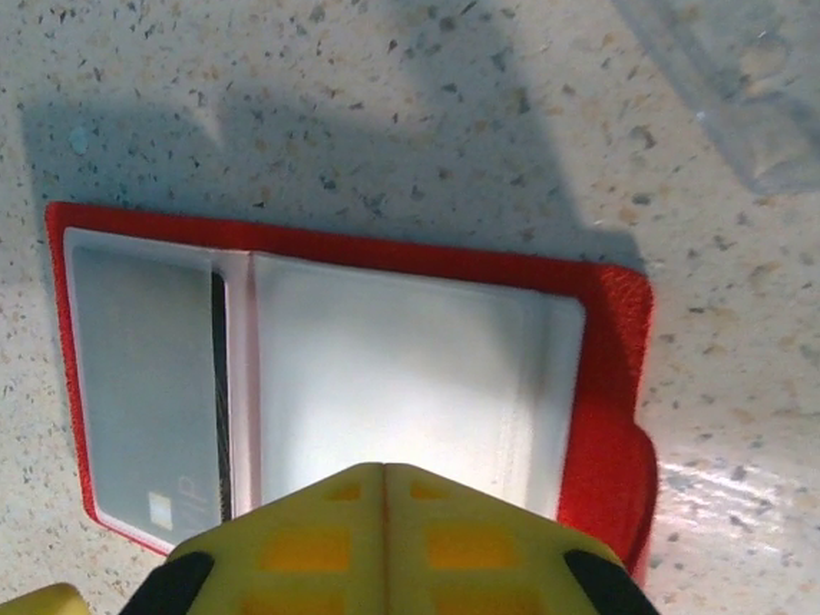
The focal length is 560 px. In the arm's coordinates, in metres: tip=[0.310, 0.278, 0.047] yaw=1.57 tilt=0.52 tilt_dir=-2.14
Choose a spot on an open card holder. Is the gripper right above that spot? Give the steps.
Open card holder: at (404, 366)
Going straight down, the gripper lands at: (442, 428)
Error right in the picture ≈ -0.008 m
Error up in the picture ≈ 0.013 m
Picture right, in the arm's axes = (cos(yaw), sin(yaw)) = (cos(1.57), sin(1.57)) = (0.001, 1.000)
Picture up, in the arm's axes = (-sin(yaw), cos(yaw)) = (-1.000, 0.001)
Move = error right × picture right + error up × picture up = -0.008 × (0.001, 1.000) + 0.013 × (-1.000, 0.001) = (-0.013, -0.008) m
New position = tip + move = (0.310, 0.278) + (-0.013, -0.008) = (0.297, 0.270) m
Length of the move = √((-0.013)² + (-0.008)²) = 0.015 m
Lined up (within 0.02 m)? 0.015 < 0.02, so yes
